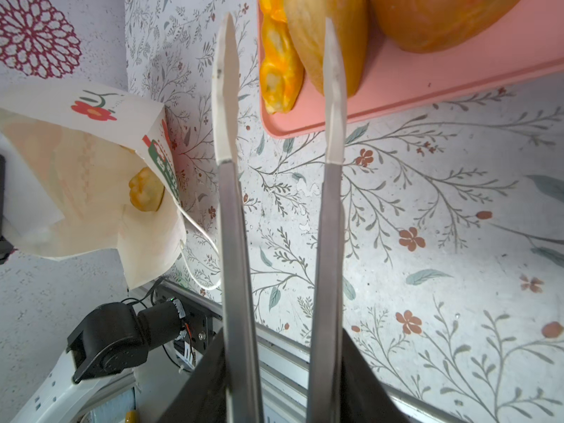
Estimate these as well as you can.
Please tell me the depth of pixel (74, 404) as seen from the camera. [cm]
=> 34.5 cm
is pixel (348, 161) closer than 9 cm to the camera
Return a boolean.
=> False
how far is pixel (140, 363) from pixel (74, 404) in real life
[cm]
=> 9.1 cm
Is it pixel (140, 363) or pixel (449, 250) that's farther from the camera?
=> Pixel (140, 363)
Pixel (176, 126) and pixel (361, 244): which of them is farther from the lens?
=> Pixel (176, 126)
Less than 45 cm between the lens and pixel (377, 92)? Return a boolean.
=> True
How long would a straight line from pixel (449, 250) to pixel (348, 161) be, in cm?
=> 10.3 cm
